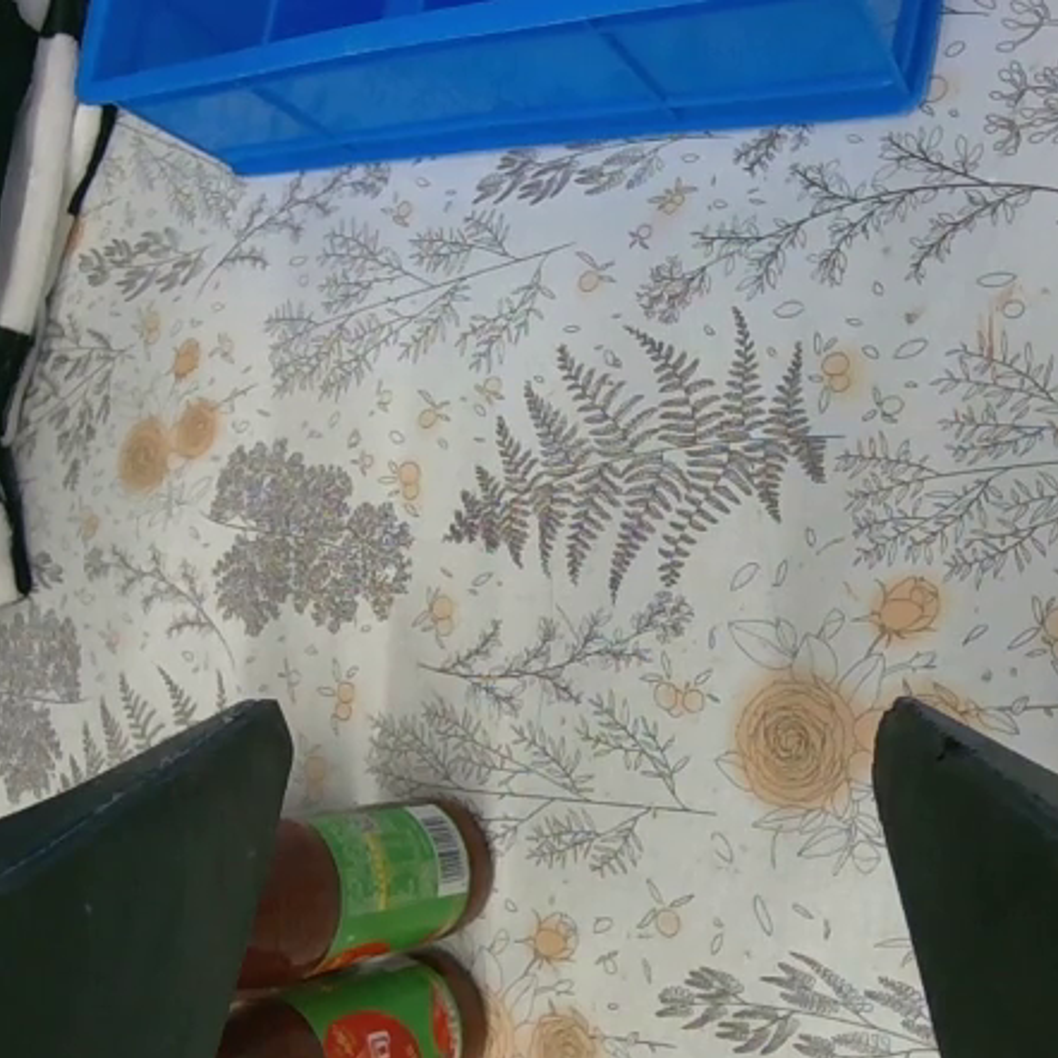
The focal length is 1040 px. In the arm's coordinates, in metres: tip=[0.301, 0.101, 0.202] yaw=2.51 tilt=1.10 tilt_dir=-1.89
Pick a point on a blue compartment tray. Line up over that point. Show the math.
Blue compartment tray: at (515, 96)
Spot straight below the gripper: (918, 718)
Offset right in the picture ≈ -0.122 m
Offset up in the picture ≈ 0.226 m
Picture right, in the arm's axes = (cos(yaw), sin(yaw)) = (cos(2.51), sin(2.51)) = (-0.807, 0.590)
Picture up, in the arm's axes = (-sin(yaw), cos(yaw)) = (-0.590, -0.807)
Move = offset right × picture right + offset up × picture up = -0.122 × (-0.807, 0.590) + 0.226 × (-0.590, -0.807) = (-0.035, -0.254) m
Target = tip + move = (0.301, 0.101) + (-0.035, -0.254) = (0.266, -0.153) m
Distance to move = √((-0.035)² + (-0.254)²) = 0.256 m
Lined up before moving (within 0.02 m)? 0.256 ≥ 0.02, so no
